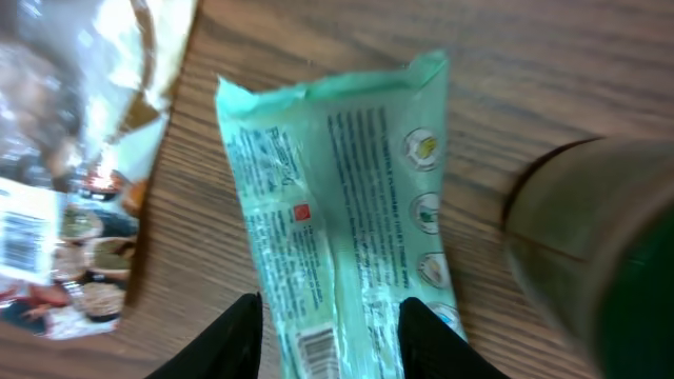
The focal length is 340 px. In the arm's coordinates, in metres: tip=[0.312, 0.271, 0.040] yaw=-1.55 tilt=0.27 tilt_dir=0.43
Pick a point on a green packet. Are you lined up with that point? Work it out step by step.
Green packet: pixel (348, 211)
Going straight down, the gripper lands at: (341, 277)
Offset right in the picture ≈ 0.001 m
Offset up in the picture ≈ 0.024 m
Picture right, in the arm's axes = (cos(yaw), sin(yaw)) = (cos(-1.55), sin(-1.55)) = (0.021, -1.000)
Picture up, in the arm's axes = (-sin(yaw), cos(yaw)) = (1.000, 0.021)
Move = offset right × picture right + offset up × picture up = 0.001 × (0.021, -1.000) + 0.024 × (1.000, 0.021) = (0.024, 0.000) m
New position = tip + move = (0.312, 0.271) + (0.024, 0.000) = (0.336, 0.271) m
Length of the move = √(0.024² + 0.000²) = 0.024 m
Lined up (within 0.02 m)? 0.024 ≥ 0.02, so no
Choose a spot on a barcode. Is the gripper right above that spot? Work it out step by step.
Barcode: pixel (319, 347)
Going straight down, the gripper lands at: (341, 277)
Offset right in the picture ≈ -0.009 m
Offset up in the picture ≈ -0.029 m
Picture right, in the arm's axes = (cos(yaw), sin(yaw)) = (cos(-1.55), sin(-1.55)) = (0.021, -1.000)
Picture up, in the arm's axes = (-sin(yaw), cos(yaw)) = (1.000, 0.021)
Move = offset right × picture right + offset up × picture up = -0.009 × (0.021, -1.000) + (-0.029) × (1.000, 0.021) = (-0.029, 0.008) m
New position = tip + move = (0.312, 0.271) + (-0.029, 0.008) = (0.283, 0.279) m
Length of the move = √((-0.029)² + 0.008²) = 0.030 m
Lined up (within 0.02 m)? 0.030 ≥ 0.02, so no
